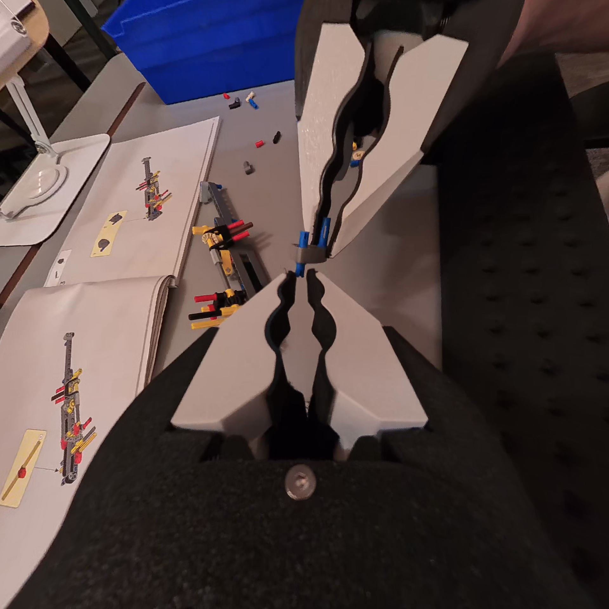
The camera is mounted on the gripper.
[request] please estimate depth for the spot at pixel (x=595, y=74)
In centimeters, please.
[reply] 107.3 centimeters
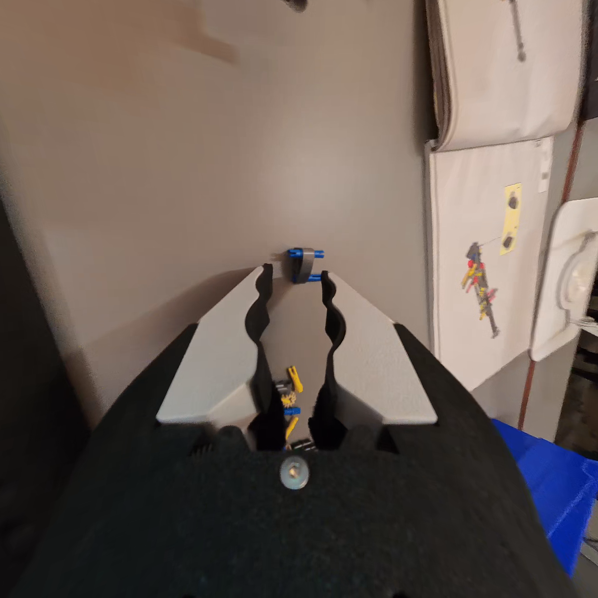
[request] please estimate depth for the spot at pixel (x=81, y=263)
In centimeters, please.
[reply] 11.6 centimeters
